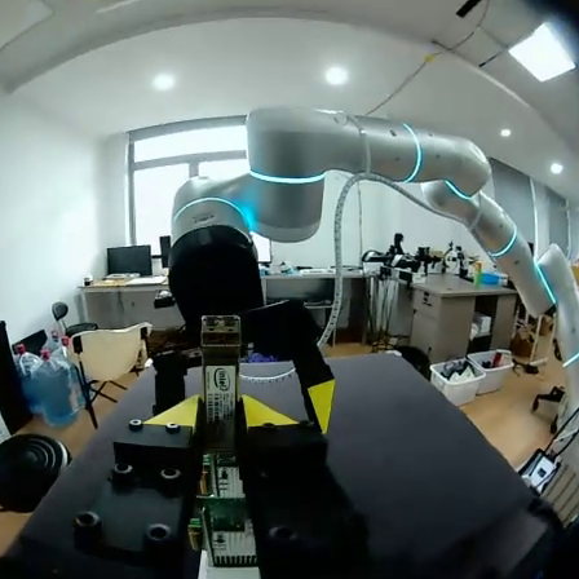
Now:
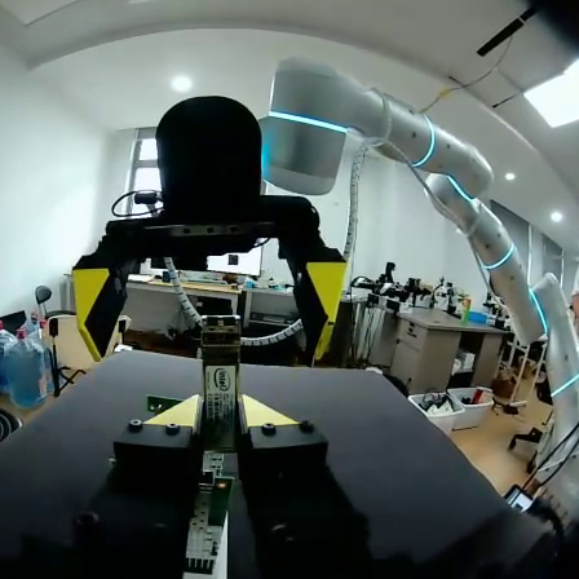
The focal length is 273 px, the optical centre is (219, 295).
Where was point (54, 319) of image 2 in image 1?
[77, 337]
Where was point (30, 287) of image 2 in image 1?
[46, 305]
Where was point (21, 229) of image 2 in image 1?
[28, 250]
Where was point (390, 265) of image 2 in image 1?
[398, 236]
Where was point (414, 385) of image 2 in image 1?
[434, 354]
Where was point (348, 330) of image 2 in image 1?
[364, 304]
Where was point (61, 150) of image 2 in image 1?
[55, 166]
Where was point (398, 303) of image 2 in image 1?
[410, 273]
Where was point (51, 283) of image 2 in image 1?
[66, 297]
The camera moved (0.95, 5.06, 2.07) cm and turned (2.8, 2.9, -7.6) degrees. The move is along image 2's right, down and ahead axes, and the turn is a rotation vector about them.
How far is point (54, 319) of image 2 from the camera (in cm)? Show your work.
In image 1: (77, 337)
Lens distortion: too large to triangulate
Depth by eye: about 118.3 cm
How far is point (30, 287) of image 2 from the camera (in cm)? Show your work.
In image 1: (46, 305)
Lens distortion: too large to triangulate
Depth by eye: about 207.0 cm
